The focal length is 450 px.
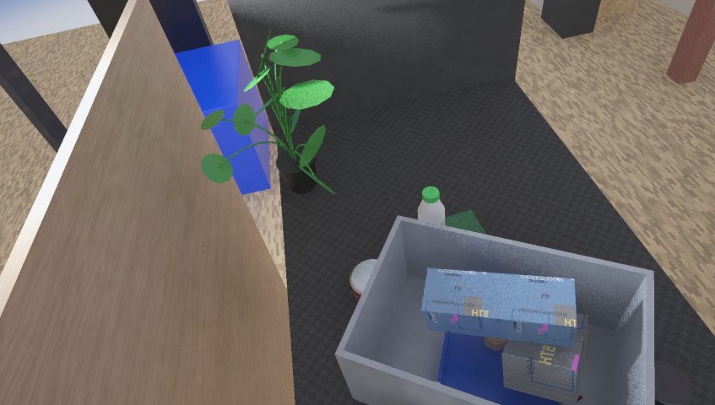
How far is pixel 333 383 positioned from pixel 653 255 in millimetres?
1720

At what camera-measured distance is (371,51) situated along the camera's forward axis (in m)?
1.16

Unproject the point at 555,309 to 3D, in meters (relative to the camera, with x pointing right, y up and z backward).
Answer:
(0.264, -0.142, -0.599)

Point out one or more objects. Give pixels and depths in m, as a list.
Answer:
- box (547, 366): 0.612 m

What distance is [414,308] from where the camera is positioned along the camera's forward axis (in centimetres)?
83.0

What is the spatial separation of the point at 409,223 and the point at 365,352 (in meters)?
0.22

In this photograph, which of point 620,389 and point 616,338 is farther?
point 616,338

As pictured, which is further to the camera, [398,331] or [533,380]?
[398,331]

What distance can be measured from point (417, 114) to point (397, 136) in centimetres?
10.3

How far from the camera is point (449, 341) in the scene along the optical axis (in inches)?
30.49

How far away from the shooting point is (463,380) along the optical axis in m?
0.73

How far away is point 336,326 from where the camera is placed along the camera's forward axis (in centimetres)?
83.0

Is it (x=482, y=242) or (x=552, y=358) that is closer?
(x=552, y=358)

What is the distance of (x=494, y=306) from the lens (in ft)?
2.05

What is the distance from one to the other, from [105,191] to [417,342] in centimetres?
55.2

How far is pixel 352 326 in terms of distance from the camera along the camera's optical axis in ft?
2.10

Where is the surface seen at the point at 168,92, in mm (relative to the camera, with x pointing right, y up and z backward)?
(-417, 243, -994)

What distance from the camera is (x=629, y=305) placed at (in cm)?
68.5
